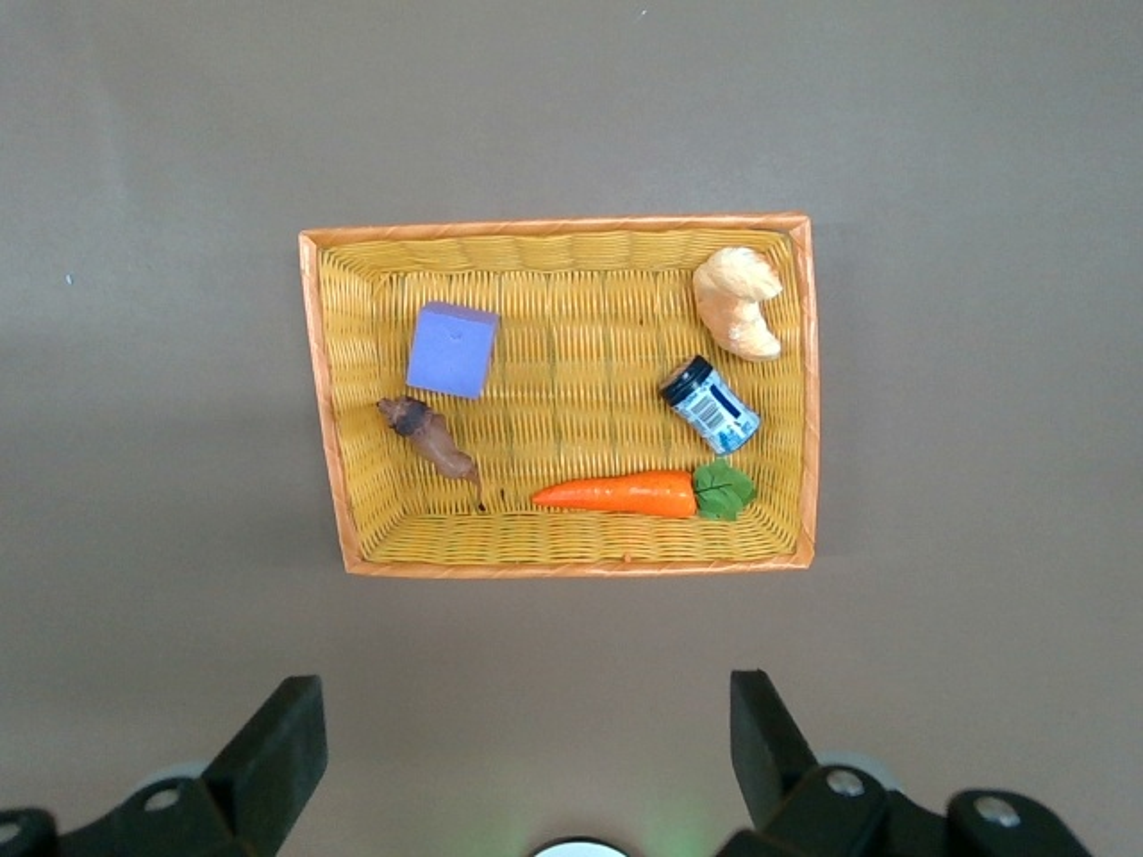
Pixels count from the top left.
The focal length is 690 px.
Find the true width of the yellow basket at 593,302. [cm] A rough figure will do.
The yellow basket at 593,302: about 40cm.
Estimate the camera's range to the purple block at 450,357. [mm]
I'd say 542mm.
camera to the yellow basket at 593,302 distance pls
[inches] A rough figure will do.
Approximately 23in.
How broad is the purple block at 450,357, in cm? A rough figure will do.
I'd say 6cm.
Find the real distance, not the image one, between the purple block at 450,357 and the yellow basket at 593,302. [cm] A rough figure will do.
I get 13cm.
